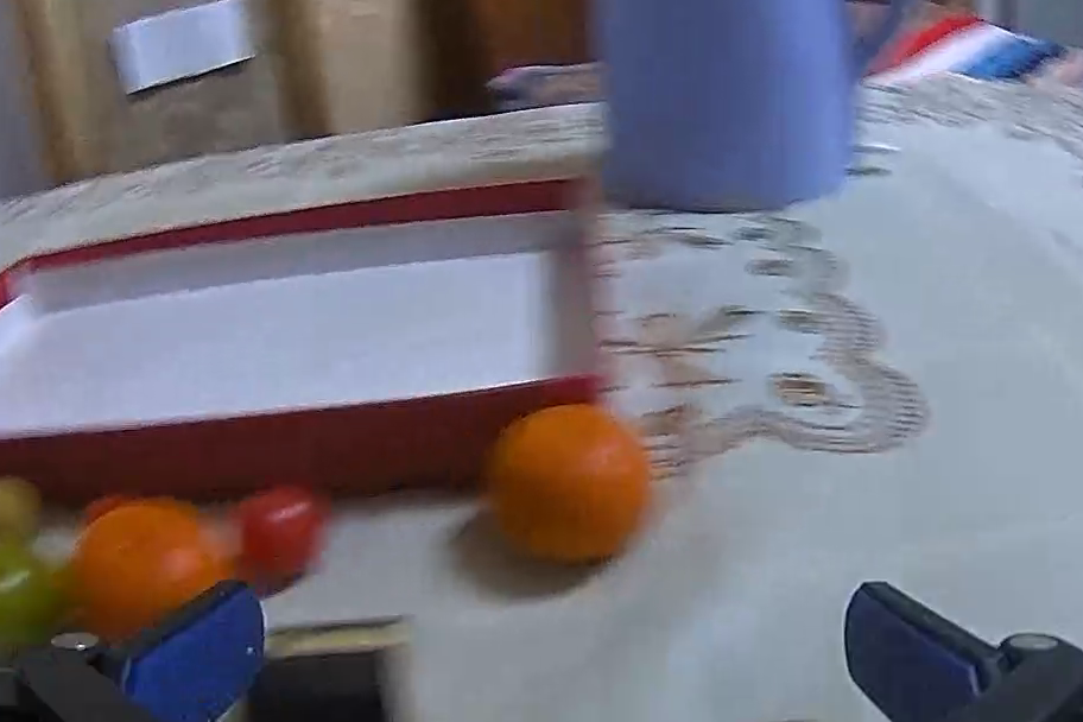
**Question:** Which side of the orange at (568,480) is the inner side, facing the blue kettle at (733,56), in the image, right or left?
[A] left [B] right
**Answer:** [B] right

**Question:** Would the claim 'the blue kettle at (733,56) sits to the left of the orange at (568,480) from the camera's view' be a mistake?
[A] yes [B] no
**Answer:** [A] yes

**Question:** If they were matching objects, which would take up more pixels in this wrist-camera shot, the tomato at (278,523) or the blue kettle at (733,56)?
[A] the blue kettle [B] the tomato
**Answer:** [B] the tomato

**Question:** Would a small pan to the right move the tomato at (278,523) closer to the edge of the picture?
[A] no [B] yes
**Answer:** [B] yes

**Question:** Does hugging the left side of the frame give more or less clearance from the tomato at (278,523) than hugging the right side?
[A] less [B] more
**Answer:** [A] less

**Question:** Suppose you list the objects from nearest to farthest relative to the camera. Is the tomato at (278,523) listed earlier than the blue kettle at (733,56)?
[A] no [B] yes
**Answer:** [B] yes

